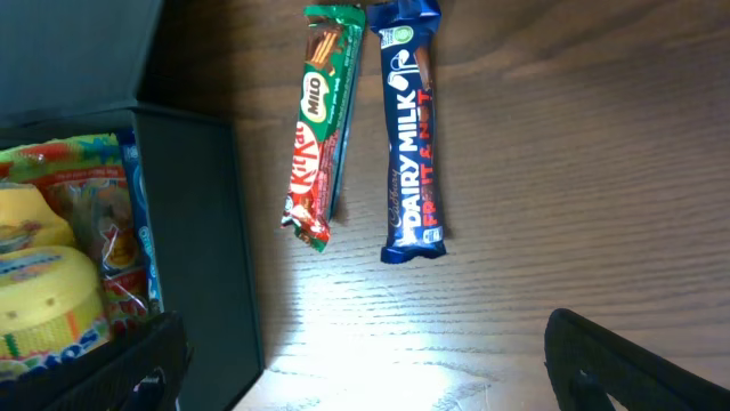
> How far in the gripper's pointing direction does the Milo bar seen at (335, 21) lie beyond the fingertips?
15.9 centimeters
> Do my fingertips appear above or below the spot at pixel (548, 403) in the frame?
above
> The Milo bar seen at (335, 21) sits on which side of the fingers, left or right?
left
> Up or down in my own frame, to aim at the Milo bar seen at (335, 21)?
up
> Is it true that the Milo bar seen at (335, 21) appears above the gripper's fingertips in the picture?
yes
